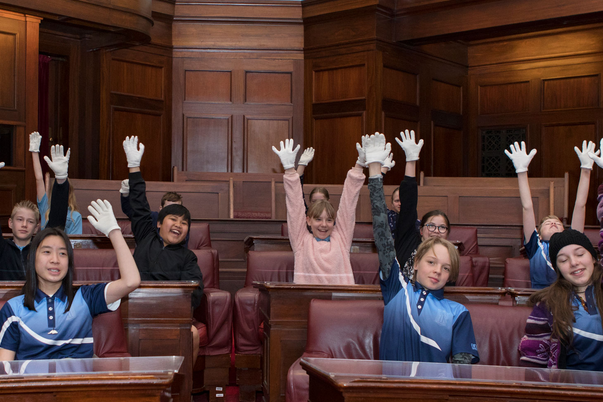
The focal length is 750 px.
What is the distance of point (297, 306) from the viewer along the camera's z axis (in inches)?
152

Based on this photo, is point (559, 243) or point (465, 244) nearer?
point (559, 243)

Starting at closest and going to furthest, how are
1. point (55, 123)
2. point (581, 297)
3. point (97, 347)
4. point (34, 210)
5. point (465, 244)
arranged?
point (581, 297) → point (97, 347) → point (34, 210) → point (465, 244) → point (55, 123)

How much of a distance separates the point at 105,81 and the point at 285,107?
2.45 m

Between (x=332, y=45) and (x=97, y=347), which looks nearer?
(x=97, y=347)

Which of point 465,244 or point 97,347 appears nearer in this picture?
point 97,347

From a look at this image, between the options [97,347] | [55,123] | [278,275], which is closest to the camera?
[97,347]

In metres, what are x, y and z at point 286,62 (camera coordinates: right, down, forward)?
(-0.21, -1.91, 10.35)

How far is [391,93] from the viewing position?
989 cm

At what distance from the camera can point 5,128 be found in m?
8.01

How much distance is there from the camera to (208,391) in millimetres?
4781

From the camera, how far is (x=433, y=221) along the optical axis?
4.59m

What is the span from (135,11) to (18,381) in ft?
23.1

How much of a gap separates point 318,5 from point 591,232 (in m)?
5.15

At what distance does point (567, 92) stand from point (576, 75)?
251mm

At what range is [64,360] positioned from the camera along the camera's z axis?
7.85 feet

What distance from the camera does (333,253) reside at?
4.33 m

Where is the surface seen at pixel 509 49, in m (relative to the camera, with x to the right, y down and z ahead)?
(3.04, -2.22, 11.27)

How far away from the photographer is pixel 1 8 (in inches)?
303

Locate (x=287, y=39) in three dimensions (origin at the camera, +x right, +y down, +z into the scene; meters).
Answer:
(-0.20, -2.22, 10.33)

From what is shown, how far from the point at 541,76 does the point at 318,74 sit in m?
3.32

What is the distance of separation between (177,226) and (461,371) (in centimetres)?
246

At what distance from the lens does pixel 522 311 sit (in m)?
3.43
